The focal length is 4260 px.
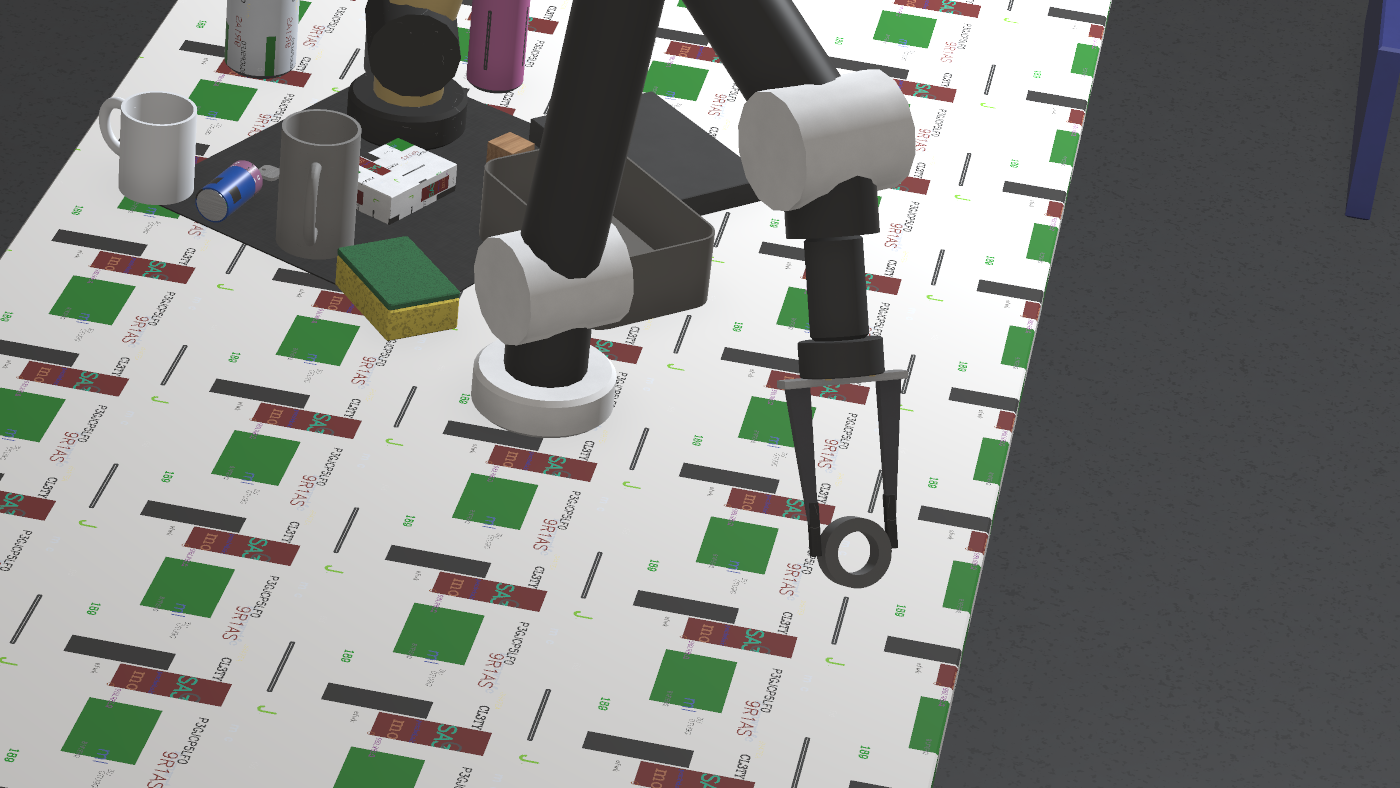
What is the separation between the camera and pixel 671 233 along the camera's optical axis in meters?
3.685

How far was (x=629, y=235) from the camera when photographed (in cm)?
373.3

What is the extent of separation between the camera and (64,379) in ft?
11.288

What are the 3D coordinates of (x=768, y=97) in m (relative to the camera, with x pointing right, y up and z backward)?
(0.049, 0.214, -3.072)

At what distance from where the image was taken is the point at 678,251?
3.597m

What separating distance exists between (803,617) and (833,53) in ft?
3.221

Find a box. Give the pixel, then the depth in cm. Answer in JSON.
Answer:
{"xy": [401, 180], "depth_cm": 372.6}

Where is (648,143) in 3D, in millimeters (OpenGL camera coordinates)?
(-46, 226, -3843)

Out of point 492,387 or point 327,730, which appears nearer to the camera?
point 327,730

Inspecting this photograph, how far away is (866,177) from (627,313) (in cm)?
54.8

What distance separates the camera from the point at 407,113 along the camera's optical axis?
3.820 meters

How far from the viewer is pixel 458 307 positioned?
11.677ft

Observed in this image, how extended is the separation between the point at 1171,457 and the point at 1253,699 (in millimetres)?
501

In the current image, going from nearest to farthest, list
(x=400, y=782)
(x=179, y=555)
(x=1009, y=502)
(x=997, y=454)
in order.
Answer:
(x=400, y=782) → (x=179, y=555) → (x=997, y=454) → (x=1009, y=502)

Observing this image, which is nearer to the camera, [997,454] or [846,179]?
[846,179]

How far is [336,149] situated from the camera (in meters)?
3.597

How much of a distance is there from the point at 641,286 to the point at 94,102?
2167 mm

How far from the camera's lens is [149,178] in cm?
368.8
